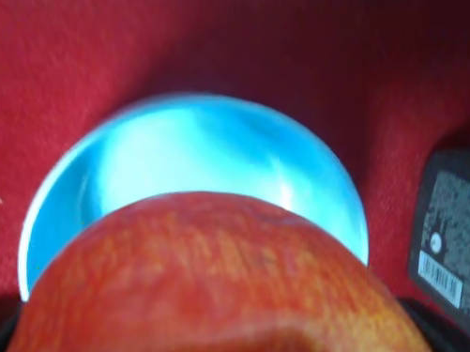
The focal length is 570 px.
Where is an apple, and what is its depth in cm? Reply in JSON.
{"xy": [201, 332], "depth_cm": 7.6}
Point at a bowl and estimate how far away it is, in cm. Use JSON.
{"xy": [188, 142], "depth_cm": 21.9}
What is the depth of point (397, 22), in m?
0.23
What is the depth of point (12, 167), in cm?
22.3
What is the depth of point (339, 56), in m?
0.23
